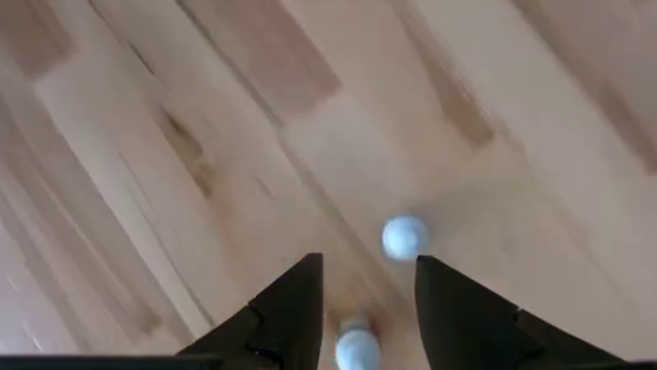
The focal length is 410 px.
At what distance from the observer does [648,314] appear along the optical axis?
0.586 feet

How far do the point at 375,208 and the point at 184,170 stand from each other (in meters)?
0.097

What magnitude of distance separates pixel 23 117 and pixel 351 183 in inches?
6.94

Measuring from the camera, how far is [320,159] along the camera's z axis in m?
0.201

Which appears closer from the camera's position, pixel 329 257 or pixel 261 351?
pixel 261 351

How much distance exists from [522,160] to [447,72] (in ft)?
0.179

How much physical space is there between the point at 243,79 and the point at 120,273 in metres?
0.116

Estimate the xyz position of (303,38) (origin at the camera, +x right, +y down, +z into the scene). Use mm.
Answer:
(-12, -72, 207)

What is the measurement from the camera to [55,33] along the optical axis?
22.2 centimetres

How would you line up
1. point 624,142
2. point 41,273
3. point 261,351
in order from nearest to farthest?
1. point 261,351
2. point 624,142
3. point 41,273

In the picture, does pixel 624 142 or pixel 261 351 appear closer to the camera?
pixel 261 351

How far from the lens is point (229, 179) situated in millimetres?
205

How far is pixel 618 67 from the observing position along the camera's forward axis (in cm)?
18.9

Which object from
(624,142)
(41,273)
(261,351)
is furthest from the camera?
(41,273)

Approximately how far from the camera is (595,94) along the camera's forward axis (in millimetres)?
189

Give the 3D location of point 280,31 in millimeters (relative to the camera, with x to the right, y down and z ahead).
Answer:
(-24, -76, 208)

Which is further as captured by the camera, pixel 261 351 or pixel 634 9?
pixel 634 9

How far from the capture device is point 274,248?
20.0 cm

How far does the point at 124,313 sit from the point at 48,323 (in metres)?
0.042

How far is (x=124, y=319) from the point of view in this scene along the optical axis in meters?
0.205

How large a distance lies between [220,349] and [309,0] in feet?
0.616

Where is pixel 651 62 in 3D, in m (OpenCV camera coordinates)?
(0.150, -0.057, 0.187)

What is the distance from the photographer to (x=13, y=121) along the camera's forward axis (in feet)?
0.723
